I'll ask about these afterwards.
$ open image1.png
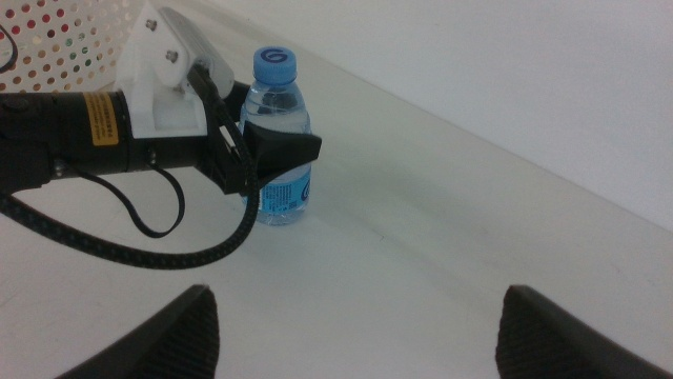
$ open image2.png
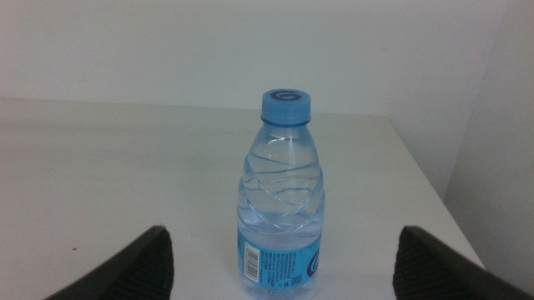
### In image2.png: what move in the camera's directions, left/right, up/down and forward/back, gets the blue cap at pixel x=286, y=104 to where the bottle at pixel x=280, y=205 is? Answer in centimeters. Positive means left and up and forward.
+0.3, -6.4, +1.6

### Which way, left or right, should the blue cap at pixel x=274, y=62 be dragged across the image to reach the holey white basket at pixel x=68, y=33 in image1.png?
left

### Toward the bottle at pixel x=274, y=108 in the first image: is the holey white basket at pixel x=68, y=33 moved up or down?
down

